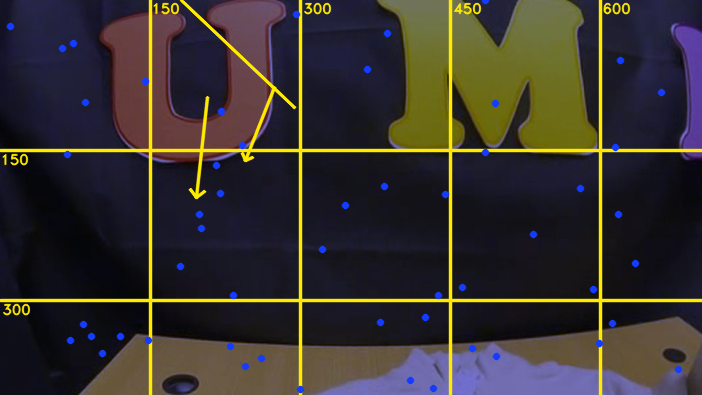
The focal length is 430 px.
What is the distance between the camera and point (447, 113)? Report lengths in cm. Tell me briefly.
Point (447, 113) sits about 57.5 centimeters away.

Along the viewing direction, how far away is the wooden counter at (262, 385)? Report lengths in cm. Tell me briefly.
It's about 51.6 centimeters away.

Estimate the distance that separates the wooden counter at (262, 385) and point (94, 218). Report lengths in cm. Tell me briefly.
Roughly 40.2 centimeters in a straight line.

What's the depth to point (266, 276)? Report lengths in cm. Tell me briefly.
61.4 centimeters from the camera.

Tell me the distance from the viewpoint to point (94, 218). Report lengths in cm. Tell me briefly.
The depth is 59.4 centimeters.

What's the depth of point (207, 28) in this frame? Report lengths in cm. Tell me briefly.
Approximately 58.7 centimeters.

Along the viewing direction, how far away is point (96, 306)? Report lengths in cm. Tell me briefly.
It's roughly 64.1 centimeters from the lens.

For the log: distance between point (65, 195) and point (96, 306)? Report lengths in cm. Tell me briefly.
I get 24.3 centimeters.

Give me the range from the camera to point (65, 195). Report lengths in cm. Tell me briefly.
58.1 centimeters from the camera.

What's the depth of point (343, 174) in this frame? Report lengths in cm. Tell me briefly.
Roughly 59.4 centimeters from the viewpoint.

